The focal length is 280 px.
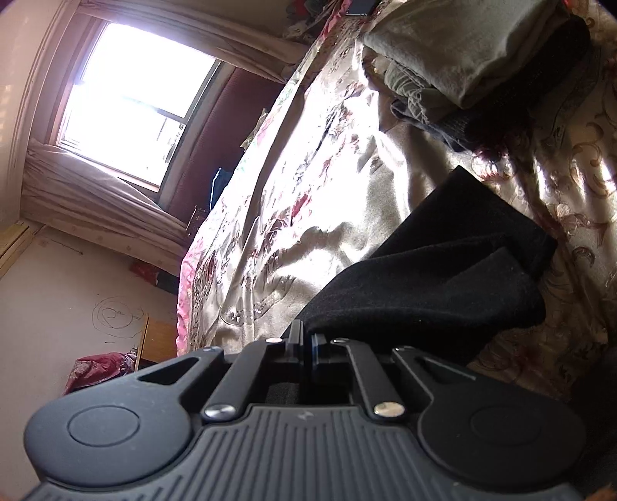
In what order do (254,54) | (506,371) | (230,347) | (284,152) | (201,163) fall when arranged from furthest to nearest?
(201,163), (254,54), (284,152), (230,347), (506,371)

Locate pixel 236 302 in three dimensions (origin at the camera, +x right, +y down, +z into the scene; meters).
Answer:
(-0.148, 0.096, 0.598)

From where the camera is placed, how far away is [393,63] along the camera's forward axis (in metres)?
0.256

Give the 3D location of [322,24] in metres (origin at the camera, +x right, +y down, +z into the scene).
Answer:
(0.098, -1.343, 1.248)

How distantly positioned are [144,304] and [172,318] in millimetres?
301

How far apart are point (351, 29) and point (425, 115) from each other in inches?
26.16

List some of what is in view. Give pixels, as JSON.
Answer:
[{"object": "pants", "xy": [443, 285]}, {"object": "window", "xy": [139, 100]}]

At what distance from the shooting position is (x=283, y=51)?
1.692m

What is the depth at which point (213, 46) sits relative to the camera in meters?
1.630

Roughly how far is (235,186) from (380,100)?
835 mm

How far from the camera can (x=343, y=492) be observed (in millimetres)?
35

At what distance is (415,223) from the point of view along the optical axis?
0.237 meters

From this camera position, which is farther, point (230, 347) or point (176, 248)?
point (176, 248)

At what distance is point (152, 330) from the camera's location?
5.200 feet

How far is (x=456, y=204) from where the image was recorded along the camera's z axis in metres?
0.216

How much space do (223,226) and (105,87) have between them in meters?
2.288

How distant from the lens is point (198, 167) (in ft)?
7.245

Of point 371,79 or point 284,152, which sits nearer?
point 371,79
